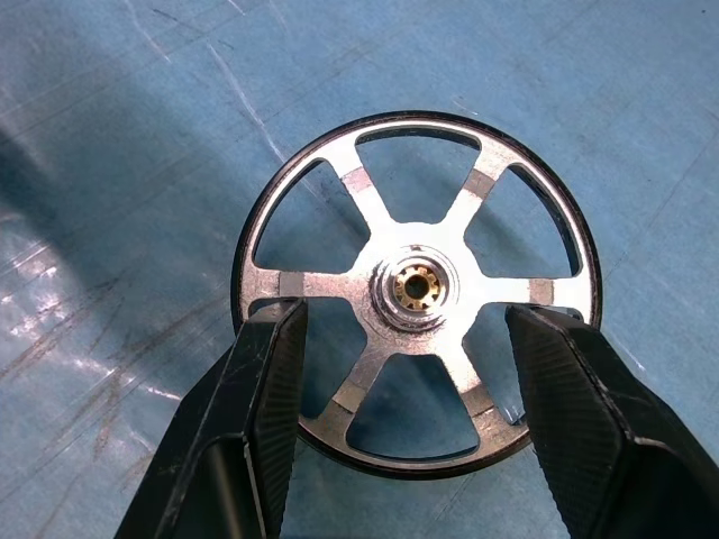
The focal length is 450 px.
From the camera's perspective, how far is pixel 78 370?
10.9 centimetres

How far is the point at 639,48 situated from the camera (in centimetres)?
19.3

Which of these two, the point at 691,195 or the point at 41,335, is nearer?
the point at 41,335

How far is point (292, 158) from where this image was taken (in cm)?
10.8

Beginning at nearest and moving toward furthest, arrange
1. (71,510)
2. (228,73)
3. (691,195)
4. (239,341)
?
(239,341)
(71,510)
(228,73)
(691,195)

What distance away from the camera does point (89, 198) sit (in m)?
0.124

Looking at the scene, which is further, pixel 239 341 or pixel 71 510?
pixel 71 510

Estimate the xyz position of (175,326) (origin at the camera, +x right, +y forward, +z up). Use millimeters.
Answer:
(-47, 116, -15)

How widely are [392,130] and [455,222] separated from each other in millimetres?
27

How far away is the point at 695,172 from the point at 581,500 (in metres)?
0.161

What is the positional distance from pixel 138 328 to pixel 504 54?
0.164 metres

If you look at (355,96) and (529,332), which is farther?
(355,96)

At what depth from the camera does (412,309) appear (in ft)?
0.320

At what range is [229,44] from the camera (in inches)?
5.91

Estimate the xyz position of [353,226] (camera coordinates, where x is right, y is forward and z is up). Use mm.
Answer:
(-1, 135, 13)

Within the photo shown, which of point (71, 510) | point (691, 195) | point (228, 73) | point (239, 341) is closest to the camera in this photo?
point (239, 341)

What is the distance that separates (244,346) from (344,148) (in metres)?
0.054

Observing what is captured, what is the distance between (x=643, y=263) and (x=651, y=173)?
0.040 metres

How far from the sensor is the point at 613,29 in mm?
194

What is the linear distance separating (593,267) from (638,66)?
0.467ft

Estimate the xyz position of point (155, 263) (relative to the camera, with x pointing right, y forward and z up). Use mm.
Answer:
(-55, 121, 2)

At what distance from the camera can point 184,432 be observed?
6.2 centimetres

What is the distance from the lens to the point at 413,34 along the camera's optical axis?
168 millimetres
